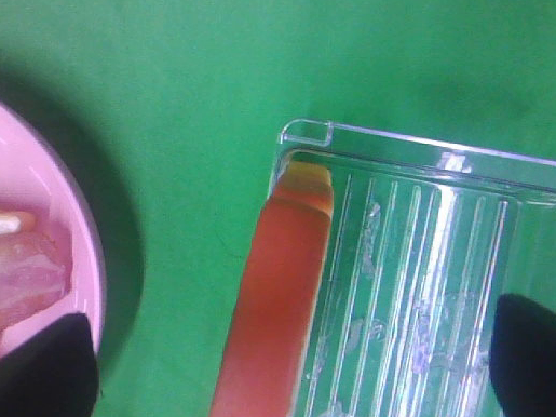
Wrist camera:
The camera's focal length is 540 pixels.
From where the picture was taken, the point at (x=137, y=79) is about 26.4 centimeters away.
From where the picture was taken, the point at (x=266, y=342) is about 13.6 centimeters away.
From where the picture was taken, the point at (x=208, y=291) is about 27.6 centimeters away.
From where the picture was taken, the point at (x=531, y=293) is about 27.8 centimeters away.
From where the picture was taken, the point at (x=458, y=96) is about 26.7 centimeters away.
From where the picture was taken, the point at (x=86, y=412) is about 11.6 centimeters away.
